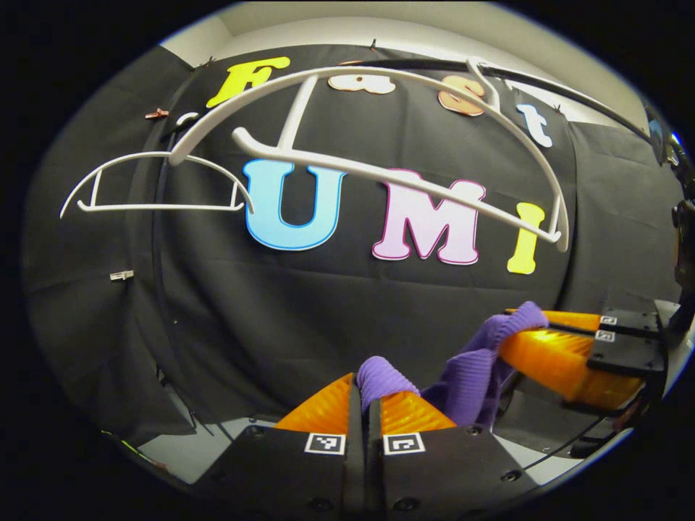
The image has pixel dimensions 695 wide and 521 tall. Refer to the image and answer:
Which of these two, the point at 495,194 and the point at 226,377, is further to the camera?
the point at 226,377

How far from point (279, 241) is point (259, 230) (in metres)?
0.071

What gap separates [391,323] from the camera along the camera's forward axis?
67.2 centimetres

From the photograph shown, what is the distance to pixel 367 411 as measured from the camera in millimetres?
90

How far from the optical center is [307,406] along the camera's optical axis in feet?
0.299

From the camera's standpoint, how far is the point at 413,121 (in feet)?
2.019

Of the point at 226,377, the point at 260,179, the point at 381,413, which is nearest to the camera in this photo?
the point at 381,413

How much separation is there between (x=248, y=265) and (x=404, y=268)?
45.7 cm

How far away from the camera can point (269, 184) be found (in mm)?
609

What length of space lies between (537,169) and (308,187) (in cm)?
85.3

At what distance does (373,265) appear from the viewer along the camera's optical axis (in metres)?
0.646

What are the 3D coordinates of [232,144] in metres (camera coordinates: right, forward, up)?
(-0.393, 0.614, 0.439)

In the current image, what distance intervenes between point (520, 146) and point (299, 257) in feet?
3.071

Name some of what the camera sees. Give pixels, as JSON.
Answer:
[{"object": "purple garment", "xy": [474, 370]}]

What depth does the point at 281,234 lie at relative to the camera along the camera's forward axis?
623 mm

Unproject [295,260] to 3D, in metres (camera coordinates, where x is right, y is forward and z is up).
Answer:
(-0.147, 0.642, 0.001)

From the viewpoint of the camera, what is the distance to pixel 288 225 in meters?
0.623

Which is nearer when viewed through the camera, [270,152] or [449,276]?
[270,152]
